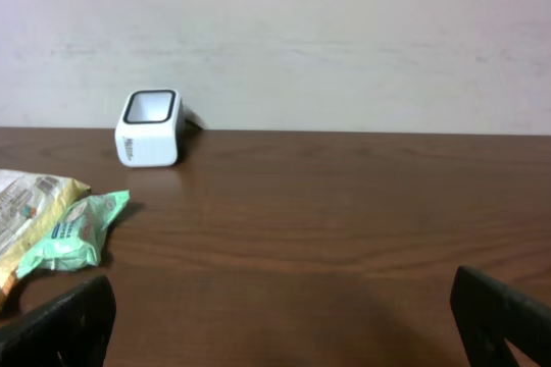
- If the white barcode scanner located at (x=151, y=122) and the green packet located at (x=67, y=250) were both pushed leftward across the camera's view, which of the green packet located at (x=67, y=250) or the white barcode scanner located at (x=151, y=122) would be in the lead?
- The green packet
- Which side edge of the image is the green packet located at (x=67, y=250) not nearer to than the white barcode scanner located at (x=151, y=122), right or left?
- Right
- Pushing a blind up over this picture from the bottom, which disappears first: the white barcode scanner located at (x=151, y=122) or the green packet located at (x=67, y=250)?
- The green packet
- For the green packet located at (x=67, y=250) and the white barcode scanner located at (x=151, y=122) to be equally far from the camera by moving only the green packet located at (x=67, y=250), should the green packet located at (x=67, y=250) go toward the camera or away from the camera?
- Away from the camera
